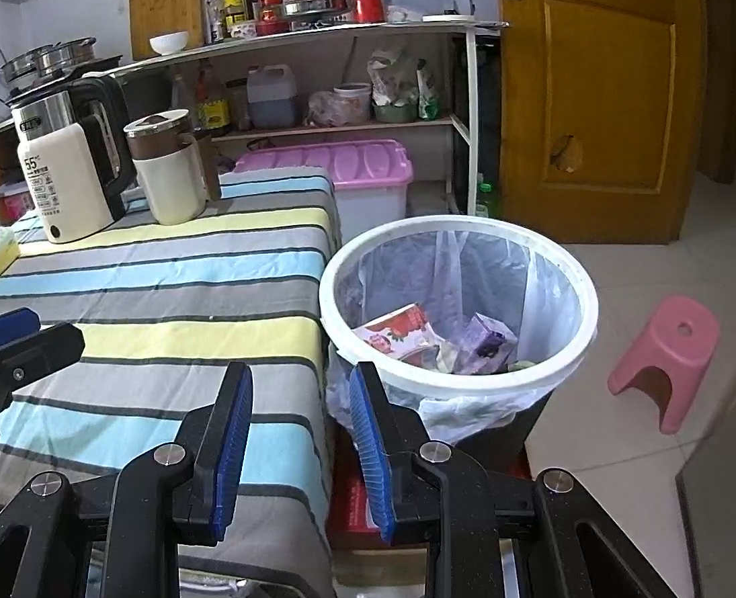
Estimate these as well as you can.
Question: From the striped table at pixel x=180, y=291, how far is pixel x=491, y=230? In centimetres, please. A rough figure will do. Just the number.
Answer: 33

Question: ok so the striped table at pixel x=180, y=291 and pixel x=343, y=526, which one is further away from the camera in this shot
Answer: pixel x=343, y=526

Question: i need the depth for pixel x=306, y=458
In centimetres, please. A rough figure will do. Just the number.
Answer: 24

